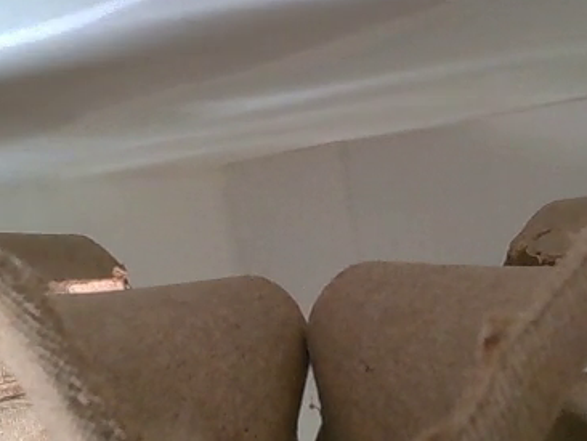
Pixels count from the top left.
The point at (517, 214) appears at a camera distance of 30 centimeters.
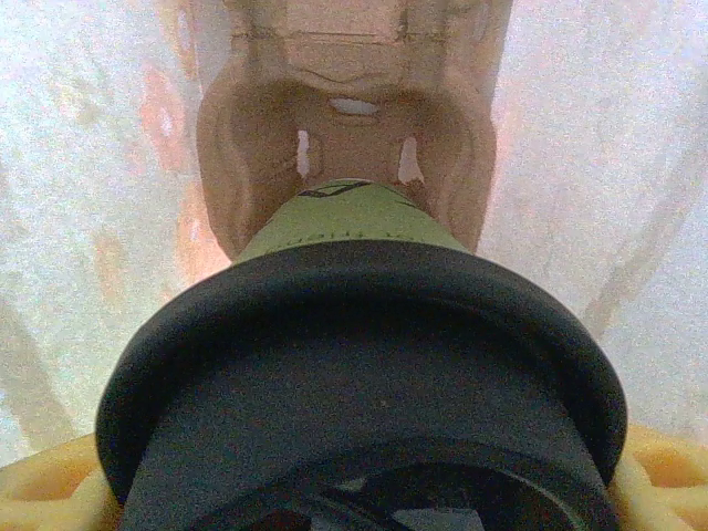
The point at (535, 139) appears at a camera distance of 21 centimeters.
